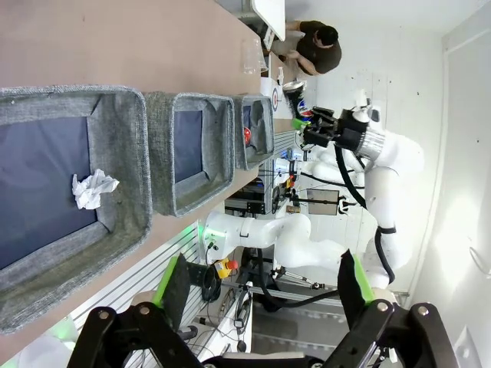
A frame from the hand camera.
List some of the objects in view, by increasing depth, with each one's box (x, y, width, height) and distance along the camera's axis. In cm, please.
1. crumpled white tissue: [72, 169, 48, 40]; 34.3 cm
2. gray fabric bin: [0, 86, 152, 248]; 34.4 cm
3. gray fabric bin: [144, 92, 91, 125]; 63.8 cm
4. gray fabric bin: [232, 95, 42, 75]; 99.0 cm

